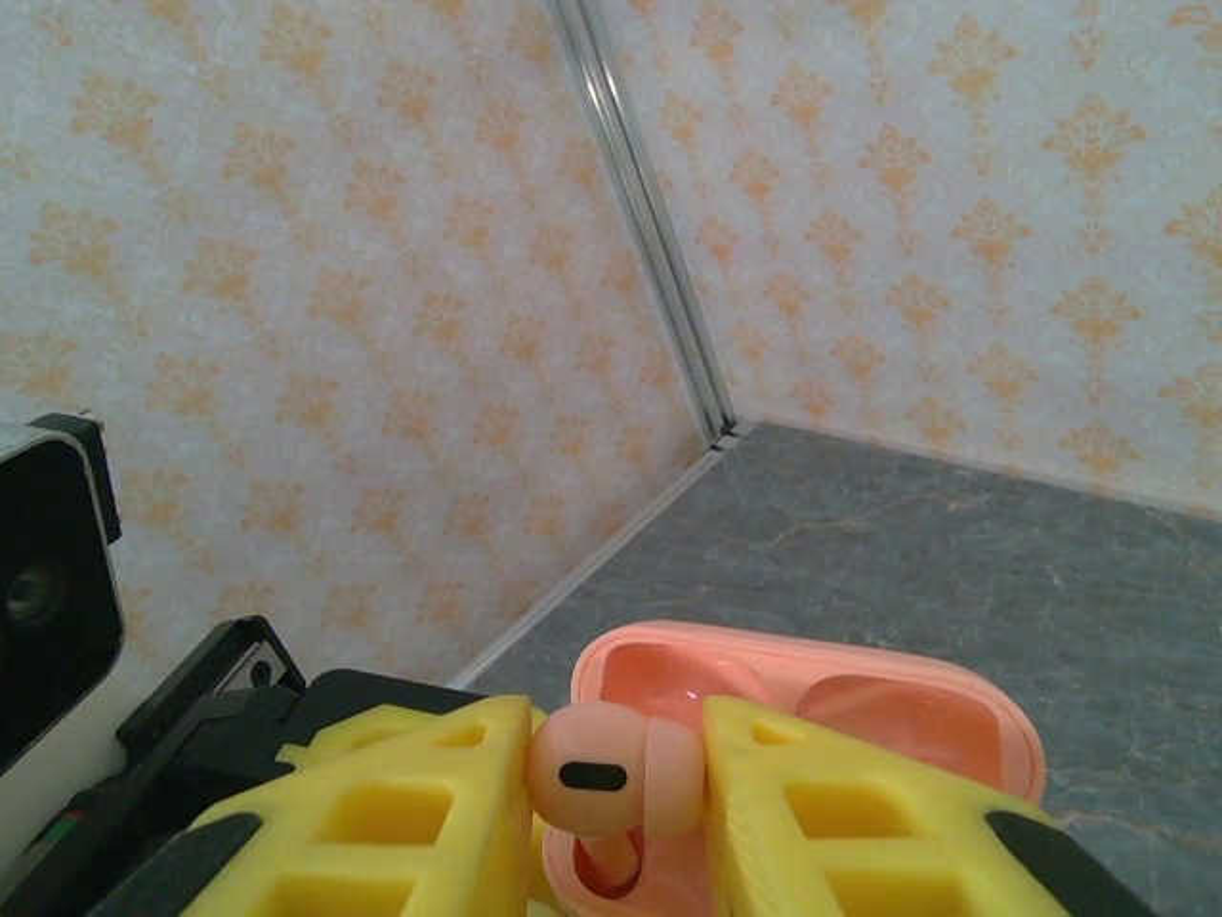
Measured from the camera, the coral earbud is 3 inches away.
